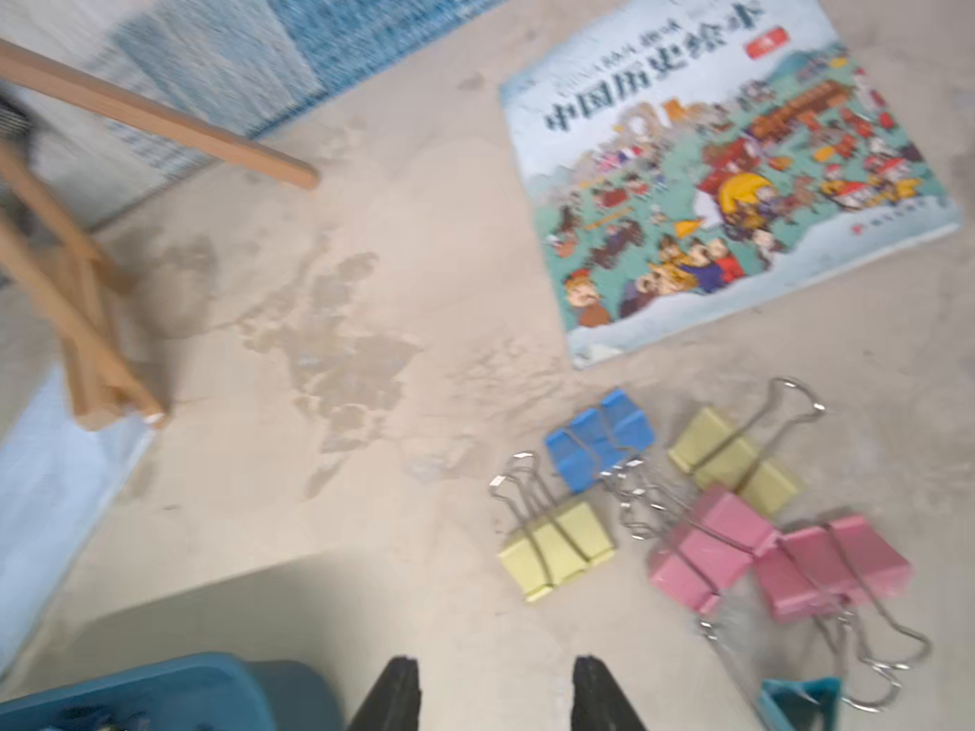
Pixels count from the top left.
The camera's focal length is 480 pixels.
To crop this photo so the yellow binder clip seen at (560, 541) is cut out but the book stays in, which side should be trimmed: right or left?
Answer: Left
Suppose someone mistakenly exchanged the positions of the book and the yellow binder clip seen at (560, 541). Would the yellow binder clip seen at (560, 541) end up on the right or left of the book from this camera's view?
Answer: Right
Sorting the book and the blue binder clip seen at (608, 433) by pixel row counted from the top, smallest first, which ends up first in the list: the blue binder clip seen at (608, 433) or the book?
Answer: The book
